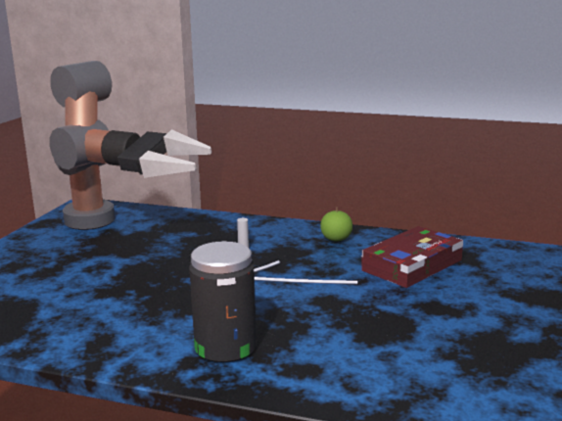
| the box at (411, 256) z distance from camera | 1.26 m |
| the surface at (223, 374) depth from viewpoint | 0.99 m |
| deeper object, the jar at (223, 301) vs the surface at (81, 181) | the surface at (81, 181) |
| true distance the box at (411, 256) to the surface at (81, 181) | 0.68 m |
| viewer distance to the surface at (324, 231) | 1.42 m |
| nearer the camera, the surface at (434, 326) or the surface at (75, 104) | the surface at (434, 326) |
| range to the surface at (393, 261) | 1.24 m |
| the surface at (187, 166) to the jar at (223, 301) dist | 0.37 m |
